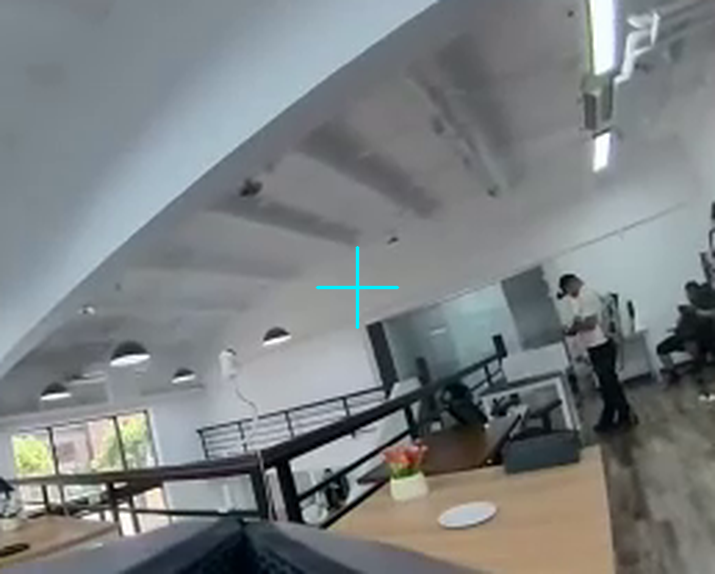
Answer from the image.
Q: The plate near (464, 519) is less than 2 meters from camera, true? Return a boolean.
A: true
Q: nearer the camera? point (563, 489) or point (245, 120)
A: point (563, 489)
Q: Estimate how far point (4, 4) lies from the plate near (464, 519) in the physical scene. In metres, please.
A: 3.28 meters
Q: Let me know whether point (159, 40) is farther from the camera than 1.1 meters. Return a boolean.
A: true
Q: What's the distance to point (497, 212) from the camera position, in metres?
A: 6.90 meters
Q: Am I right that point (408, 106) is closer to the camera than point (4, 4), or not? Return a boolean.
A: false
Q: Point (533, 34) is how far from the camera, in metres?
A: 3.36 meters
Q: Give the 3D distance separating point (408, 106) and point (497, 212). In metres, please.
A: 3.30 meters
